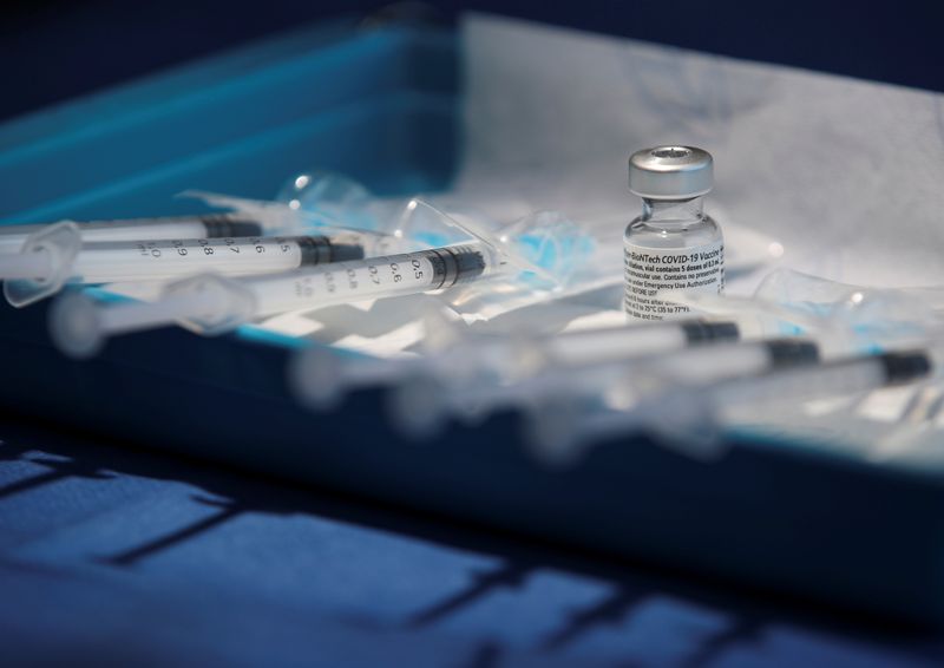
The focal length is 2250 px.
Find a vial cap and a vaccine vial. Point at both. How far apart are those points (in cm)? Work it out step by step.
Vial cap: pixel (670, 172), depth ≈ 35.9 cm
Vaccine vial: pixel (670, 231), depth ≈ 36.8 cm
Gap in the image plane ≈ 0.9 cm
Depth gap = 36.8 - 35.9 = 0.9 cm
Straight-line distance = √(gap in the image plane² + depth gap²) = √(0.9² + 0.9²) = 1.3 cm
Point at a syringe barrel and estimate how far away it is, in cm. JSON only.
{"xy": [204, 257], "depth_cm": 36.7}
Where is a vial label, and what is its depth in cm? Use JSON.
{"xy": [669, 276], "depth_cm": 36.3}
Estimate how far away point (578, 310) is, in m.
0.384
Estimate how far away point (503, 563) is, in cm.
33.6
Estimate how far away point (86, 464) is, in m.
0.368
